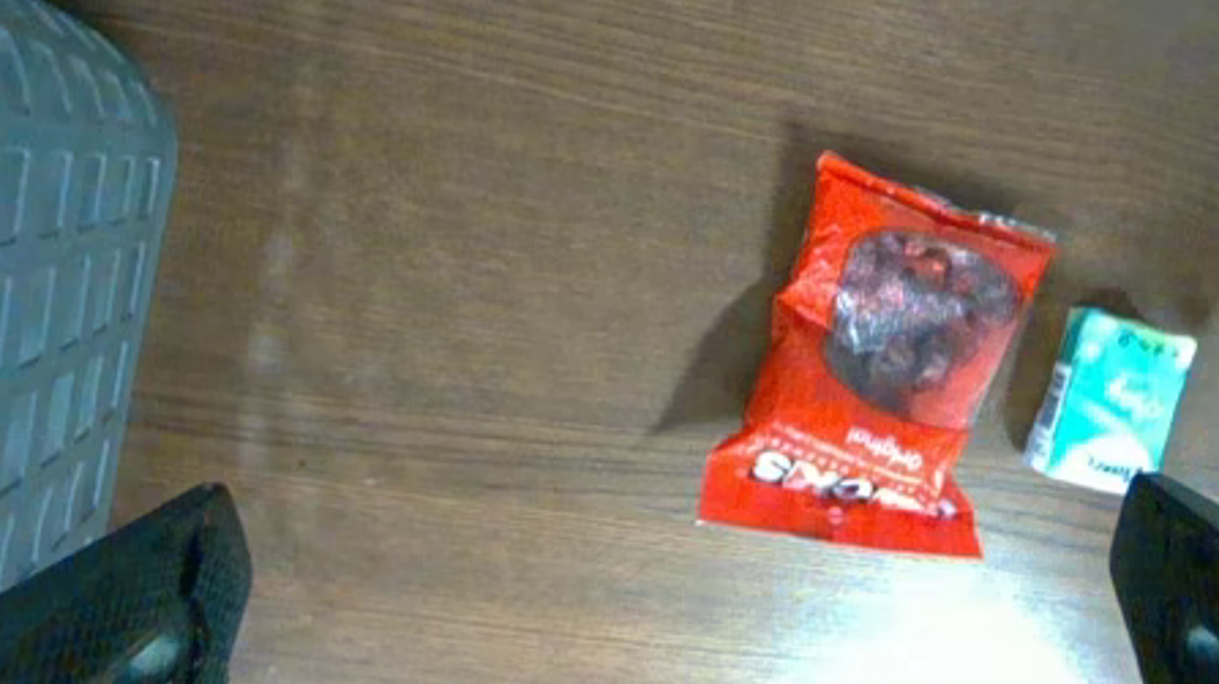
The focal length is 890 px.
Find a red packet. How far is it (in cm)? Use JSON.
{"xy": [917, 271], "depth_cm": 36.9}
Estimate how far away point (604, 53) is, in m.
0.384
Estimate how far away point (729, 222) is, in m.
0.392
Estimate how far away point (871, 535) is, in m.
0.368
